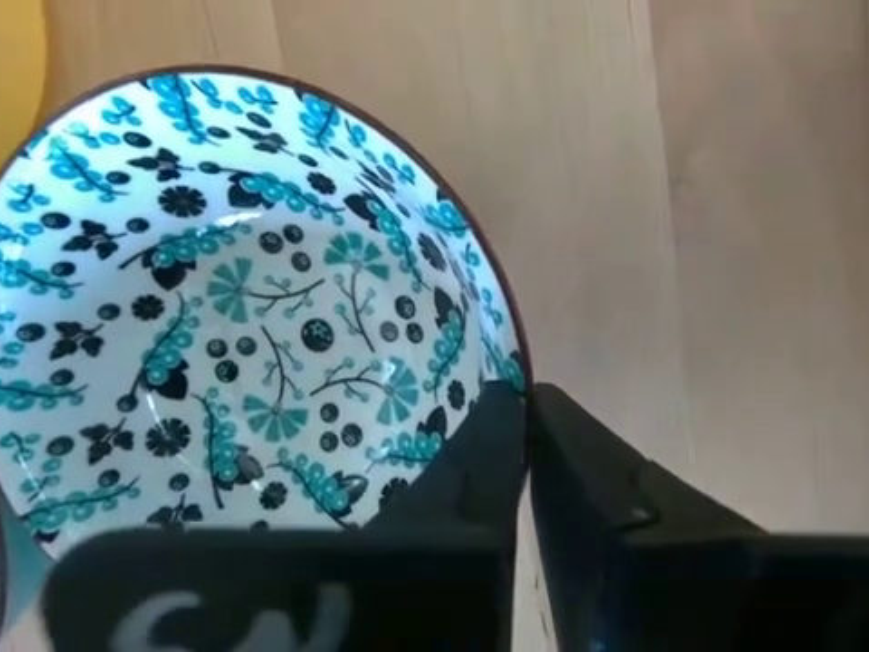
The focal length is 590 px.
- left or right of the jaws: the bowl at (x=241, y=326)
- left
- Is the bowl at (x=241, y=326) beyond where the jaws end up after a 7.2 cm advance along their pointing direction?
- nope
